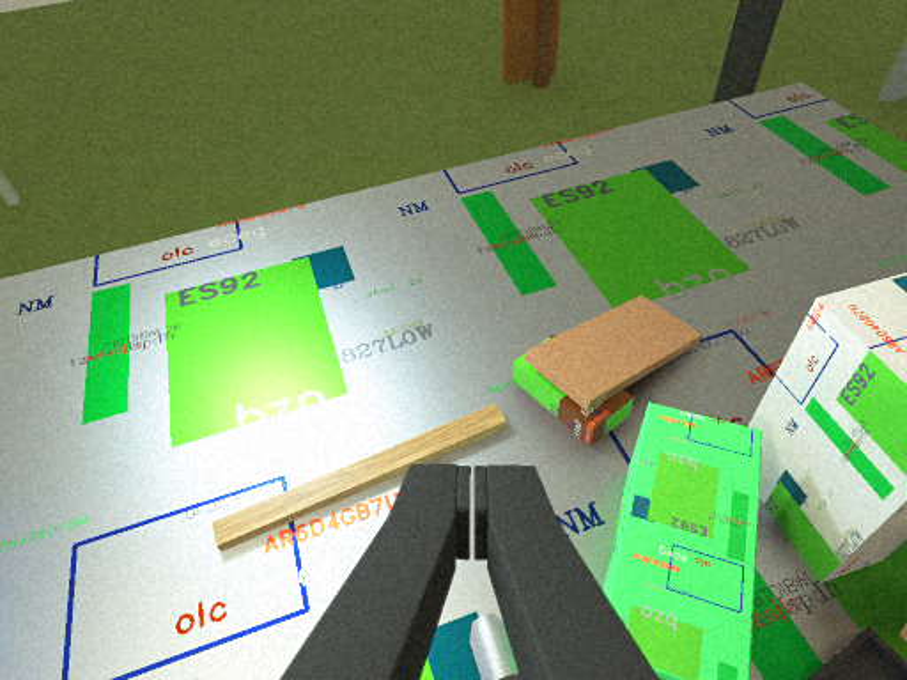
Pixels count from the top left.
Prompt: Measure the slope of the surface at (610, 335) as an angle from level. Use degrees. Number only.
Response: 13

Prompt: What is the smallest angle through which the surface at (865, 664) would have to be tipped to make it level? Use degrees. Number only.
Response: 0

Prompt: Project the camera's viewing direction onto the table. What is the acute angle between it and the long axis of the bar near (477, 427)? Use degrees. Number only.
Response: 69

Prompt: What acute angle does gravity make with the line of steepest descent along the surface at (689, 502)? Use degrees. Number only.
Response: 90

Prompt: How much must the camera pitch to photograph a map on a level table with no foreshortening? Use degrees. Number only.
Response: 42

